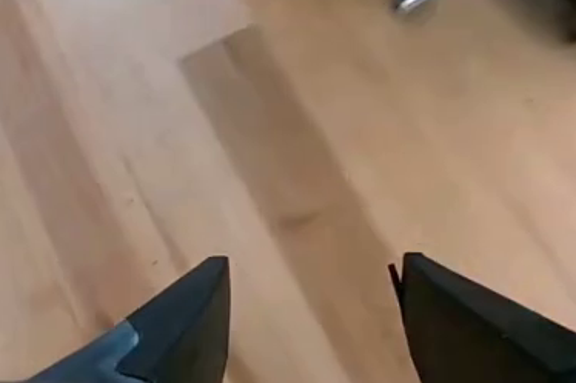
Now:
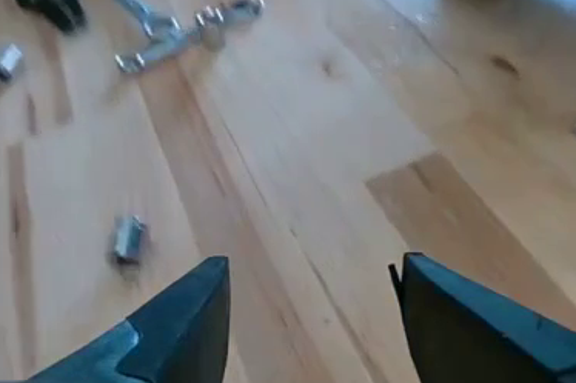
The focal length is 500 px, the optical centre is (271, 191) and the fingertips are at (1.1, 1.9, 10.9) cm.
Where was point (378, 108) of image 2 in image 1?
out of view
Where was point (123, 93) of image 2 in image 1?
out of view
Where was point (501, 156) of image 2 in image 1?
[314, 30]
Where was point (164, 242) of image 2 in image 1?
out of view
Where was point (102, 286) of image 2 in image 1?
out of view
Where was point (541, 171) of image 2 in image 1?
[352, 51]
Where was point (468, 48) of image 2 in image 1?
out of view
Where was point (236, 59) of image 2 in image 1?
out of view
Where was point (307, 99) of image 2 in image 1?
out of view
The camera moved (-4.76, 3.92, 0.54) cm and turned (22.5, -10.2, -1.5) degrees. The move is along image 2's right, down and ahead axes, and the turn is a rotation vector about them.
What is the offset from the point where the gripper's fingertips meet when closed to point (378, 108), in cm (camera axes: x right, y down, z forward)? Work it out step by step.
Match in image 1: out of view, so can't triangulate
Depth ≈ 28.3 cm
Right of the camera = (x − centre x) × depth ÷ focal length = (378 − 271) × 28.3 ÷ 500 = 6.1 cm
Down from the camera = (y − centre y) × depth ÷ focal length = (108 − 191) × 28.3 ÷ 500 = -4.7 cm
From the fingertips = (right, down, depth) − fingertips = (6.1, -4.7, 28.3) − (1.1, 1.9, 10.9) = (5.0, -6.6, 17.4) cm
Is that point where the fingertips would close? no
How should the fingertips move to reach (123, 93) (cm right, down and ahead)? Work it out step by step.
Match in image 1: out of view, so can't triangulate
Depth ≈ 31.8 cm
Right of the camera = (x − centre x) × depth ÷ focal length = (123 − 271) × 31.8 ÷ 500 = -9.4 cm
Down from the camera = (y − centre y) × depth ÷ focal length = (93 − 191) × 31.8 ÷ 500 = -6.2 cm
From the fingertips = (right, down, depth) − fingertips = (-9.4, -6.2, 31.8) − (1.1, 1.9, 10.9) = (-10.5, -8.1, 20.9) cm
Is that point where the fingertips would close? no
